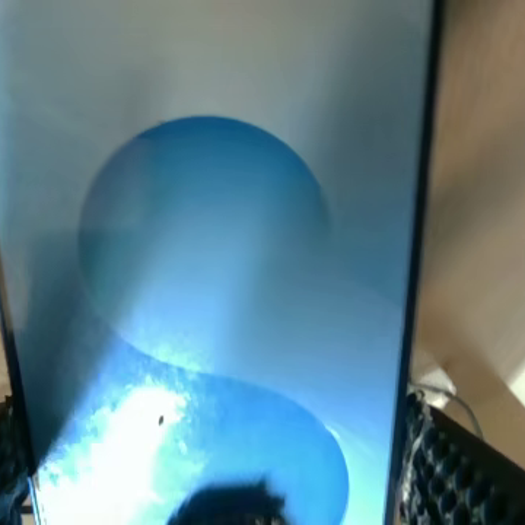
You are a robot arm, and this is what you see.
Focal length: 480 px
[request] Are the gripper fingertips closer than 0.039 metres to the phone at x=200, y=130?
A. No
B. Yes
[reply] A
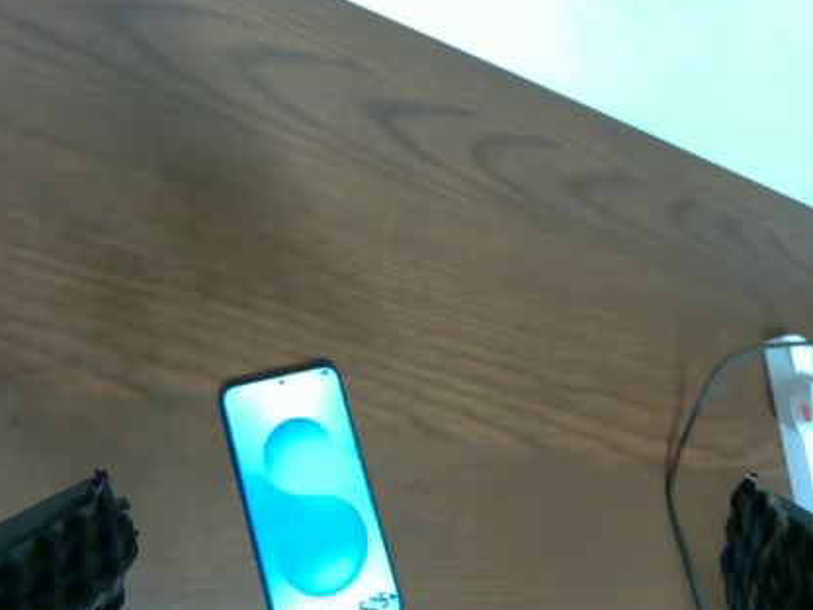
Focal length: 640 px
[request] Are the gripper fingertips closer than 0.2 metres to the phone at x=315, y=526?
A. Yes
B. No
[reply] B
